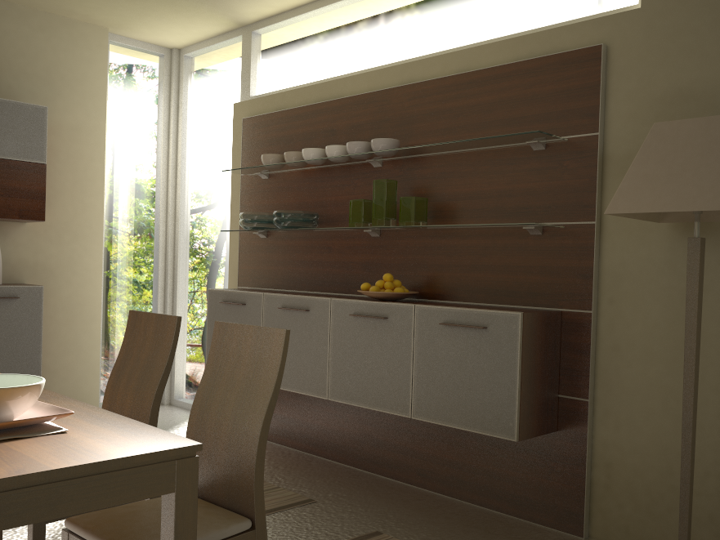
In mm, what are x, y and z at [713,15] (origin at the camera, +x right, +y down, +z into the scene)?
(1454, -1047, 2973)

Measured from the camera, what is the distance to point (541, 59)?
11.5 ft

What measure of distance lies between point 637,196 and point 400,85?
6.15 feet

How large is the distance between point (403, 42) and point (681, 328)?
2.36 meters

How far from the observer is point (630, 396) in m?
3.18

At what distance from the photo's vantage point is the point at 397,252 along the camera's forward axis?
4138mm

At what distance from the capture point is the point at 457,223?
12.6 ft

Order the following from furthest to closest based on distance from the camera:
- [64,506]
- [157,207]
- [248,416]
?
[157,207], [248,416], [64,506]

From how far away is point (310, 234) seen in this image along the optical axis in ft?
15.4

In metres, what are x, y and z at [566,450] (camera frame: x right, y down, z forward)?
(0.96, 0.84, 3.35)

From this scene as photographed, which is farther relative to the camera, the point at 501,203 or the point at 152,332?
the point at 501,203

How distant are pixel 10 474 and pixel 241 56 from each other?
4.61 metres

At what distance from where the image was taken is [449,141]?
12.8 feet

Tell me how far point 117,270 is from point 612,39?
4.16m

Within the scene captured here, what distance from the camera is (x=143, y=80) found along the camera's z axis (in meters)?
5.99

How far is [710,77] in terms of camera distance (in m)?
2.97

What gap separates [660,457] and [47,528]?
107 inches

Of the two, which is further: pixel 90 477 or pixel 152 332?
pixel 152 332

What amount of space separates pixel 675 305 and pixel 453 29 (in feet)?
6.56

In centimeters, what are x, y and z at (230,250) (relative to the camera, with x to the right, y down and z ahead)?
(-96, -14, 539)

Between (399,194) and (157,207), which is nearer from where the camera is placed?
(399,194)

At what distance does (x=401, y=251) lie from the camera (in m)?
4.12

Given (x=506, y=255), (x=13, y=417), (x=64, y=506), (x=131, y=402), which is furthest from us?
(x=506, y=255)
